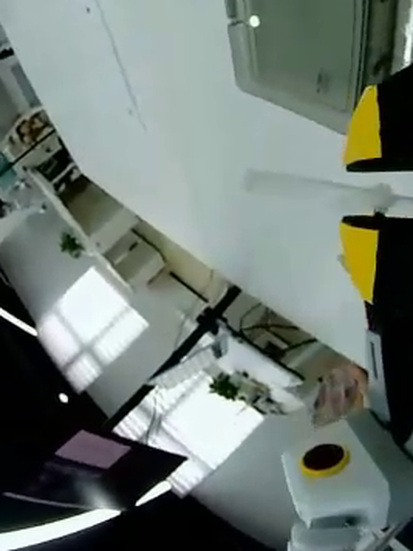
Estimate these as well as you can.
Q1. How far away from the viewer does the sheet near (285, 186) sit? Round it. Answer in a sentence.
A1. The z-distance from the camera to the sheet near (285, 186) is 38 centimeters.

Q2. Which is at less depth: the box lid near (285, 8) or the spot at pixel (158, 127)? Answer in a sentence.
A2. Weighing the box lid near (285, 8) against the spot at pixel (158, 127) for camera distance, the nearer is the box lid near (285, 8).

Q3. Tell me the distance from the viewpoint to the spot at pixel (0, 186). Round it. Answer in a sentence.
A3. From where the picture was taken, the spot at pixel (0, 186) is about 316 centimeters away.

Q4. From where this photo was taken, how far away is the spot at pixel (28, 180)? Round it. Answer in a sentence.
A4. In this image, the depth of the spot at pixel (28, 180) is roughly 351 centimeters.

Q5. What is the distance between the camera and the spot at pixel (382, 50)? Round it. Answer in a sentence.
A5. The estimated depth of the spot at pixel (382, 50) from the camera is 16 centimeters.

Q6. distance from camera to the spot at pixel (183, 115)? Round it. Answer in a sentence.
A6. The distance from the camera to the spot at pixel (183, 115) is 41 centimeters.

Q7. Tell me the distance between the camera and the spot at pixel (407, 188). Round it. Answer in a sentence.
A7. The depth of the spot at pixel (407, 188) is 25 centimeters.

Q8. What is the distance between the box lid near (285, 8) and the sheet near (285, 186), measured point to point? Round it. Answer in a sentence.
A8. distance from the box lid near (285, 8) to the sheet near (285, 186) is roughly 23 centimeters

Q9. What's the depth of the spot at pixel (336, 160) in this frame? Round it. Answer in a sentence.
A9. The scene depth at the spot at pixel (336, 160) is 29 centimeters.

